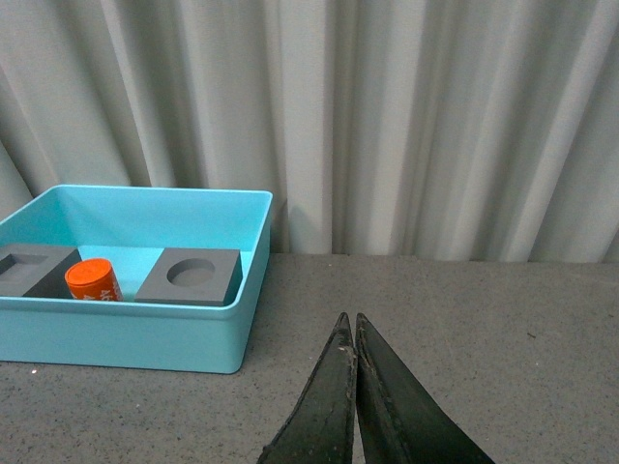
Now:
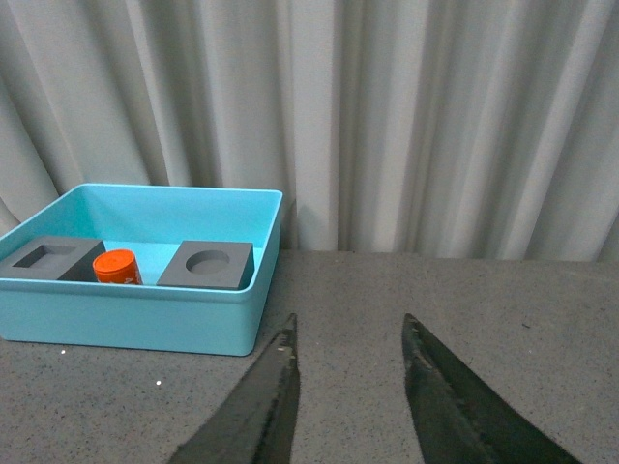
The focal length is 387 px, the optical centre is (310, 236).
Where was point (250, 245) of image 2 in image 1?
[238, 252]
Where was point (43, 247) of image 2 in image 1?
[11, 257]
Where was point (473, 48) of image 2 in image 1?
[476, 38]
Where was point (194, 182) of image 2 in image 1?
[178, 182]
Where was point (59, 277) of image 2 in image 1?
[28, 292]
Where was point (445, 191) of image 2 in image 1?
[444, 191]
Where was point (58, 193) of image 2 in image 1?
[31, 195]
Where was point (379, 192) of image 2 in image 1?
[375, 192]
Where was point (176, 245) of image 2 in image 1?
[158, 250]
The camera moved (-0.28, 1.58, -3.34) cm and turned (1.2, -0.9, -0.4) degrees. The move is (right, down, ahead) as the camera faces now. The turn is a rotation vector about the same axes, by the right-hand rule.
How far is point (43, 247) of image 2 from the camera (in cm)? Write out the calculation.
In image 1: (11, 257)
Lens distortion: small
Corrected for the turn = (11, 257) rotated by (-1.2, 0.9, 0.4) degrees = (20, 263)
Parallax in x = 20 - 43 = -23 px
Pixels from centre = 20 - 310 = -290 px
Depth = (focal length · move right - pixels from centre · move ahead) / parallax = (387 · (-0.28) - (-290) · (-3.34)) / (-23) = (-108.36 - 968.6) / (-23) = -1076.96 / (-23) = 46.8 cm
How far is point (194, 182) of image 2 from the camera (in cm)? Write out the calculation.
In image 1: (178, 182)
Lens distortion: small
Corrected for the turn = (178, 182) rotated by (-1.2, 0.9, 0.4) degrees = (185, 190)
Parallax in x = 185 - 194 = -9 px, too small to triangulate
Depth by eye ≈ 60.6 cm
